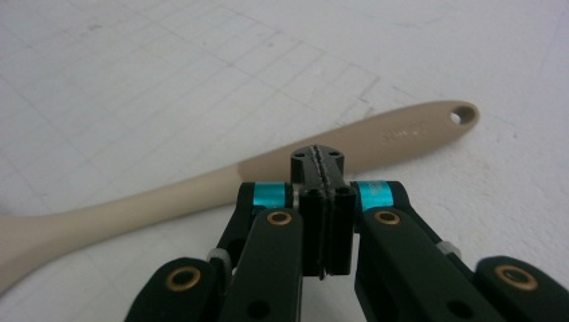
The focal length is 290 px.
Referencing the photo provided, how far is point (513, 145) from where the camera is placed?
0.14 m

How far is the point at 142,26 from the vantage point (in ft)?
0.68

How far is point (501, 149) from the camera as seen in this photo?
143 mm

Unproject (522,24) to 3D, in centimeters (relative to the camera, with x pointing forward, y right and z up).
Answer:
(21.0, 17.3, 9.8)

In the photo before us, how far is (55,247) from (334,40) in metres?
0.19

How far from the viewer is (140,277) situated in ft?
0.35

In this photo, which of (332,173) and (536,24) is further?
(536,24)

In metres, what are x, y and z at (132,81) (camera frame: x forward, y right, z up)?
(0.172, -0.090, 0.047)

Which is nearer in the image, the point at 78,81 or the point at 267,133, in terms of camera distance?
the point at 267,133

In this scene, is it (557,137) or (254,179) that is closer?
(254,179)

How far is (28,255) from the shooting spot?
0.11 m

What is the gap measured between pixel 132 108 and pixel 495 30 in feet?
0.81

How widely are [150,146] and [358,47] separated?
14.3cm

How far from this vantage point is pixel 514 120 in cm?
15.5

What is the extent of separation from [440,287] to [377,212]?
2.3 cm

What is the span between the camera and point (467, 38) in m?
0.20

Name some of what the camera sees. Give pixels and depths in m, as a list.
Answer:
- spatula handle (375, 144): 0.117 m

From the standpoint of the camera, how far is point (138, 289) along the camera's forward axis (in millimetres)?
106
